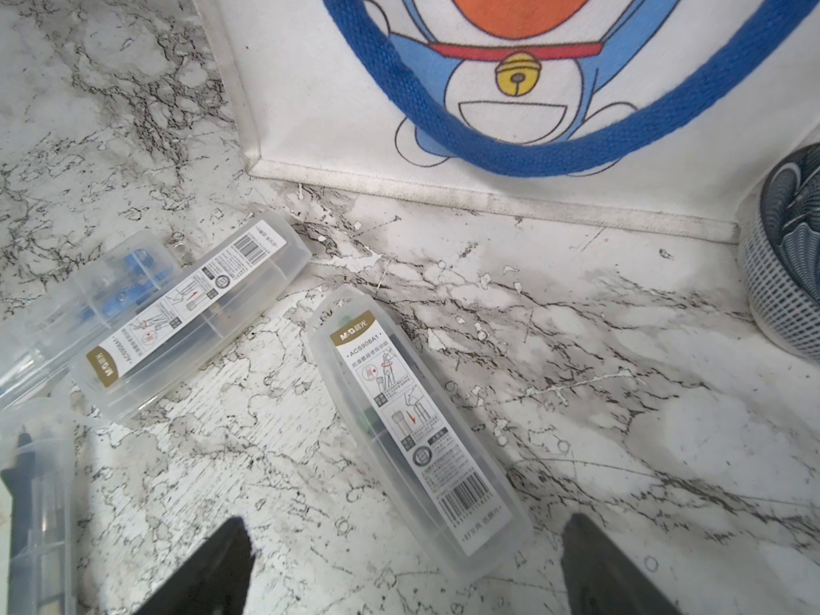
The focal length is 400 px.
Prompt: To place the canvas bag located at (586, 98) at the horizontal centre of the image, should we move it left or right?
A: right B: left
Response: B

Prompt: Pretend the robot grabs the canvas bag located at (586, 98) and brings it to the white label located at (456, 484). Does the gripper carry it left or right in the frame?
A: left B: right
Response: A

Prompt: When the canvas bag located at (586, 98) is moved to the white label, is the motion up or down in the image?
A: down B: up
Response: A

